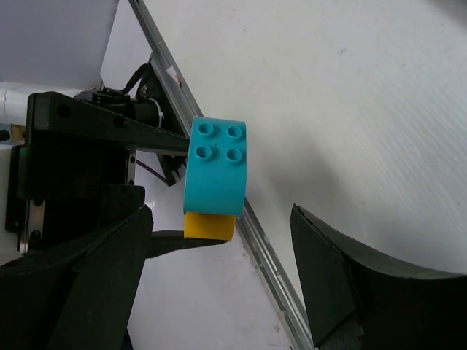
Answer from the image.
Q: What's the fingertip-to-target distance if the target is the small teal brick?
A: 23 mm away.
